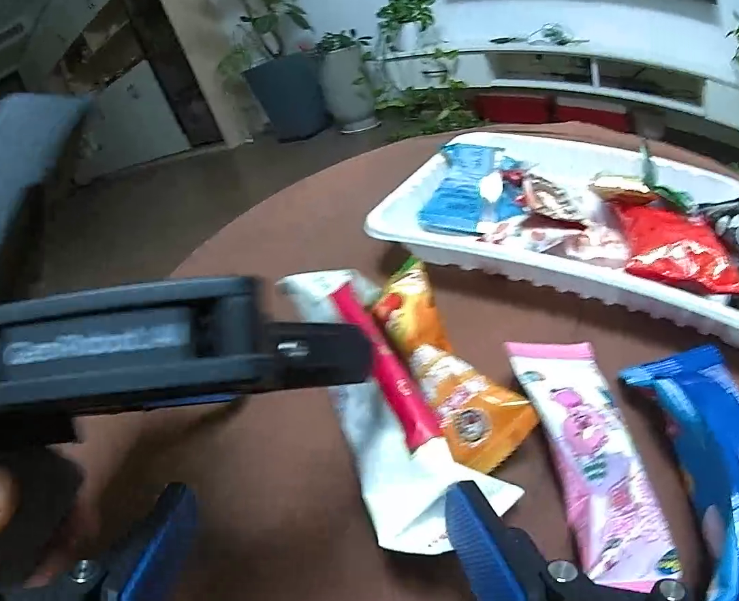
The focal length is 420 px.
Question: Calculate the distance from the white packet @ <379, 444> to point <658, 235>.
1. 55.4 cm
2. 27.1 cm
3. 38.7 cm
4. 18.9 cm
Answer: 4

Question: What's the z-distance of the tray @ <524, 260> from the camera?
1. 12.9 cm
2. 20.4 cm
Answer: 2

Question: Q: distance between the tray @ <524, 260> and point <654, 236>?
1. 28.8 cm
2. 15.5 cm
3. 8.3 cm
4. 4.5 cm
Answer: 3

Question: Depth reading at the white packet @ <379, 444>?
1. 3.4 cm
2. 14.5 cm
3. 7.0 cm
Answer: 2

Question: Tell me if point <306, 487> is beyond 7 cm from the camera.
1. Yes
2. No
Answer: 1

